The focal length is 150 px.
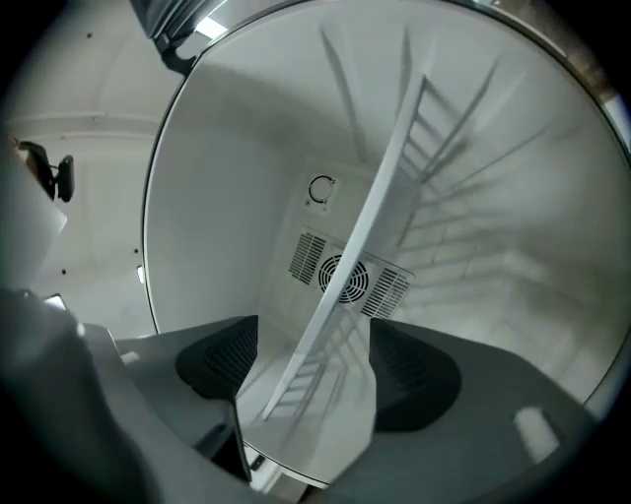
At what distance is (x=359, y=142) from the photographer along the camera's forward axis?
14.0 cm

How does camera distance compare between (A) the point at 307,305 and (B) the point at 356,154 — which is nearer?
(B) the point at 356,154

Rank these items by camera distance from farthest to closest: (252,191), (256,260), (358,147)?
(256,260), (252,191), (358,147)

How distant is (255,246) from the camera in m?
0.226

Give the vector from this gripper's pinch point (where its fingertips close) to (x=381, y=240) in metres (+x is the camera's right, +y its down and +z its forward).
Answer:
(0.103, -0.065, 0.098)

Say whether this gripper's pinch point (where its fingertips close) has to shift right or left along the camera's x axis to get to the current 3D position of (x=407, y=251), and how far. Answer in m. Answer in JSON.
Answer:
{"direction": "right", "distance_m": 0.139}

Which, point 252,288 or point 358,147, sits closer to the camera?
point 358,147

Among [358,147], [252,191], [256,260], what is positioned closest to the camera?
[358,147]

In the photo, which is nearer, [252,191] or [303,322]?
[252,191]

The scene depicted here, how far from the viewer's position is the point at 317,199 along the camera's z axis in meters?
0.235

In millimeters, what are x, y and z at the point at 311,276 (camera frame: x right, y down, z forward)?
(-6, 48, 255)

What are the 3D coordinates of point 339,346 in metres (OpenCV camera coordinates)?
(0.047, 0.182, 0.244)

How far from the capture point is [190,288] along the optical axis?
14.7 centimetres

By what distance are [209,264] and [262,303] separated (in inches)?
6.53

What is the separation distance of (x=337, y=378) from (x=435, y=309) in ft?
0.707

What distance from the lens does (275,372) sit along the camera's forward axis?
202mm

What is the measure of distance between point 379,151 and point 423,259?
0.156m

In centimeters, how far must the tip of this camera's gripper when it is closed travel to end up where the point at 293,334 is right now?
21.7

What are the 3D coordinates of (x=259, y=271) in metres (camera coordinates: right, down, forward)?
(-0.098, 0.040, 0.256)

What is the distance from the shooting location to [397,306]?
0.203 metres

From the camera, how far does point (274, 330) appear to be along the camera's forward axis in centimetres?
28.6

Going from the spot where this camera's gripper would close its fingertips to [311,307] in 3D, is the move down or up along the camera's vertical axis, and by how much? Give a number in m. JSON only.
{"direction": "down", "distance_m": 0.055}

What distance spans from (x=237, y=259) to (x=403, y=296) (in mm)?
253

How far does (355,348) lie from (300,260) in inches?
7.45

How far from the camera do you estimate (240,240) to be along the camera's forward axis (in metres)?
0.196

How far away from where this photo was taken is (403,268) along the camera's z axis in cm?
19.6

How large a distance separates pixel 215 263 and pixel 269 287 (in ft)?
0.455
